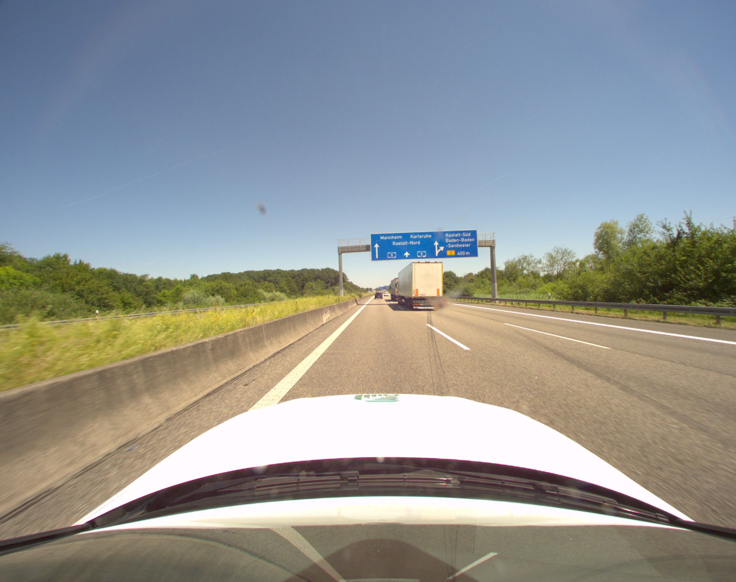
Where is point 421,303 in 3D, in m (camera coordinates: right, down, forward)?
(3.81, 1.12, 21.70)

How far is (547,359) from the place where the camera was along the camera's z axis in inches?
239

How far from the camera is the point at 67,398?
248 cm

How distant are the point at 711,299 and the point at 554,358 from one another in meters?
16.5

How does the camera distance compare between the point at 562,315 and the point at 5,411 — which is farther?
the point at 562,315

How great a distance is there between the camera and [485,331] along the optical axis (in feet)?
34.7

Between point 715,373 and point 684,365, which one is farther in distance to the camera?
point 684,365

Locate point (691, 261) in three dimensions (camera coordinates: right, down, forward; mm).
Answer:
(18395, -1622, 15929)

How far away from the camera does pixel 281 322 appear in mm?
8064

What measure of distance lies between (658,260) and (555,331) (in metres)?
14.3

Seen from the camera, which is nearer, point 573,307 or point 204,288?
point 573,307

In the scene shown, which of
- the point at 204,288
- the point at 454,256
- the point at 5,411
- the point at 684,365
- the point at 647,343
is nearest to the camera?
the point at 5,411

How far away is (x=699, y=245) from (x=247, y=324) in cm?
2345

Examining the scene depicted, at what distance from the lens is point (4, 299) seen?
2218 cm

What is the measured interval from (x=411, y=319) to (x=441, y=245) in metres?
21.4

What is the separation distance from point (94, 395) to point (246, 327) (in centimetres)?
336

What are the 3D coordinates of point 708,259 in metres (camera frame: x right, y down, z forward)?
(18.78, -1.63, 15.44)

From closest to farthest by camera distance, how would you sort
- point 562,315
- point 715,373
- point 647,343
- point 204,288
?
point 715,373, point 647,343, point 562,315, point 204,288

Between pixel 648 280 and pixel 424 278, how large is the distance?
14.2 meters

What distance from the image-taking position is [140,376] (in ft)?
10.6

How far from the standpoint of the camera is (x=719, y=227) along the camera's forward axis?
1544 centimetres

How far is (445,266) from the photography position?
21.6 m

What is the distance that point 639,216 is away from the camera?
143ft
